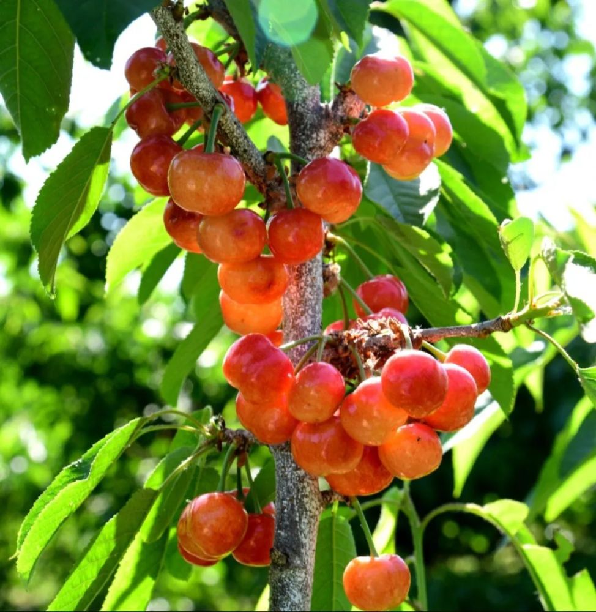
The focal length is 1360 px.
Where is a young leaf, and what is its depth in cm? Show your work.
Pixel: (70, 198)
Edges: (39, 274), (103, 127)
Size in pixels = √((103 - 39)² + (274 - 127)²) = 160 px
Physical size ≈ 5.2 cm
Distance = focal length · physical size / size in pixels = 1360 · 5.2 / 160 = 44.2 cm
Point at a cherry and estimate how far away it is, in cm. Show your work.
Pixel: (206, 182)
Edges: (167, 172), (243, 191)
Size in pixels = √((243 - 167)² + (191 - 172)²) = 78 px
Physical size ≈ 2.4 cm
Distance = focal length · physical size / size in pixels = 1360 · 2.4 / 78 = 41.8 cm
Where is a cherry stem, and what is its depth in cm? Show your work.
Pixel: (364, 526)
Edges: (353, 497), (376, 556)
Size in pixels = √((376 - 353)² + (556 - 497)²) = 63 px
Physical size ≈ 2.1 cm
Distance = focal length · physical size / size in pixels = 1360 · 2.1 / 63 = 45.3 cm
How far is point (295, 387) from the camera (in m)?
0.406
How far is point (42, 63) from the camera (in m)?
0.407
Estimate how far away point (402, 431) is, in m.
0.410
